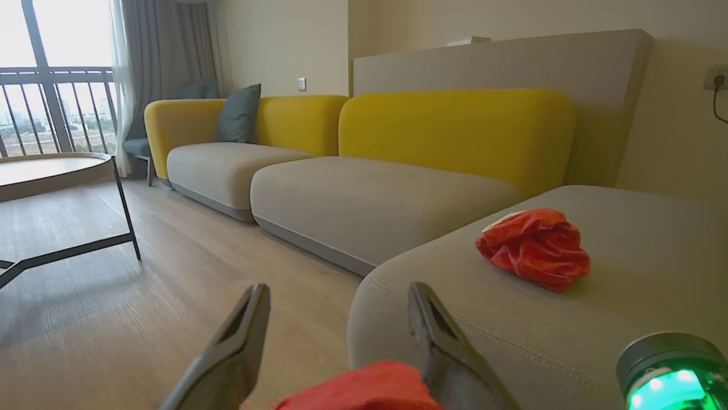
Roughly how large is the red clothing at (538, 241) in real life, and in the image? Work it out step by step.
Actual size: about 10.9 cm
Endpoints: (523, 278), (552, 209)
Apparent size = sqrt((552 - 523)^2 + (278 - 209)^2) = 75 px
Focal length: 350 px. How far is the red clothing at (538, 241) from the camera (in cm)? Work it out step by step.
Distance = focal length * actual size / apparent size = 350 * 10.9 / 75 = 50.9 cm
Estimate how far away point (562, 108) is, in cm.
123.3
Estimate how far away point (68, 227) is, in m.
1.90
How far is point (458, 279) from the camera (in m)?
0.59
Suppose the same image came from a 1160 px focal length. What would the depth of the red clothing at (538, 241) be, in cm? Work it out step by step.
Distance = focal length * actual size / apparent size = 1160 * 10.9 / 75 = 168.6 cm
